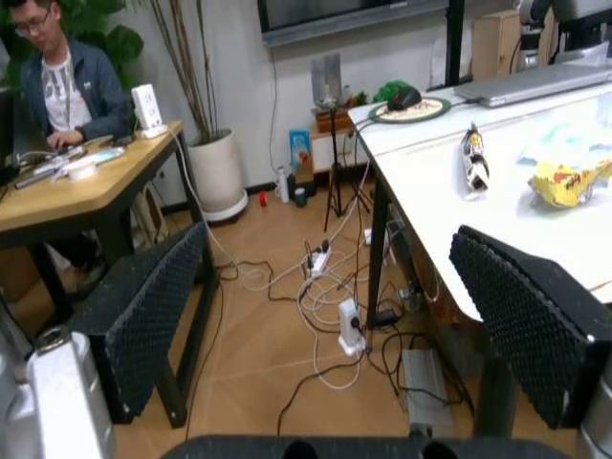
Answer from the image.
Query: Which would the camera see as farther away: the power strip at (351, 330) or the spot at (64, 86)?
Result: That's the spot at (64, 86).
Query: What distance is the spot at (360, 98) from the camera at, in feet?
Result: Depth: 7.6 ft.
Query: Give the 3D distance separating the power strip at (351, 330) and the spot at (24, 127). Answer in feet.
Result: Just about 4.9 ft.
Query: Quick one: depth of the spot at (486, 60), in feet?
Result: Approximately 7.8 ft.
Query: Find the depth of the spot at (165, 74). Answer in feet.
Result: Around 8.1 ft.
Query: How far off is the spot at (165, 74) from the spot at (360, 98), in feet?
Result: Around 5.1 ft.
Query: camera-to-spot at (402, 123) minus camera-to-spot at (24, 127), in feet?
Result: -1.7 ft, approximately.
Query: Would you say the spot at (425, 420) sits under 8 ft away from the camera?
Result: Yes.
